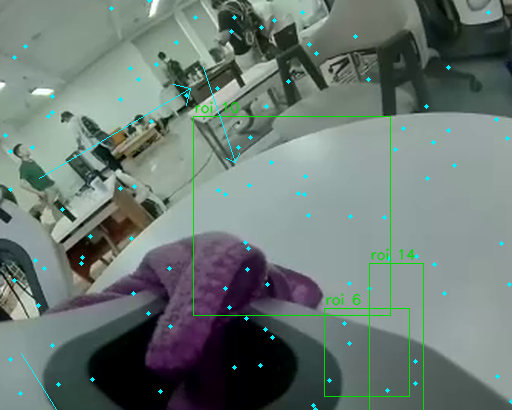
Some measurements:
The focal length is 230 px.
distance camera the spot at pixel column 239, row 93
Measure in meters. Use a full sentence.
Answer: Looking through the camera, the spot at pixel column 239, row 93 is about 1.36 m away.
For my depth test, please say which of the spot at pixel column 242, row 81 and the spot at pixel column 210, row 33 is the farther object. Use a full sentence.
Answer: From the camera's viewpoint, the farther of the spot at pixel column 242, row 81 and the spot at pixel column 210, row 33 is the spot at pixel column 210, row 33.
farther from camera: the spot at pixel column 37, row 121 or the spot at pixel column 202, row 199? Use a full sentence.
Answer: Of the spot at pixel column 37, row 121 and the spot at pixel column 202, row 199, the more remote from the camera is the spot at pixel column 37, row 121.
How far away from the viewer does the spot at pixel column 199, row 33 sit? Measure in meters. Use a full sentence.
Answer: The distance from the camera to the spot at pixel column 199, row 33 is 4.53 m.
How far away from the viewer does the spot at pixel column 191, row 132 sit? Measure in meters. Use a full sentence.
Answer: The range from the camera to the spot at pixel column 191, row 132 is 4.22 m.
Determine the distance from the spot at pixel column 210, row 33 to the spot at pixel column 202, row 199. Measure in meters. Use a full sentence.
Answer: distance from the spot at pixel column 210, row 33 to the spot at pixel column 202, row 199 is roughly 6.07 m
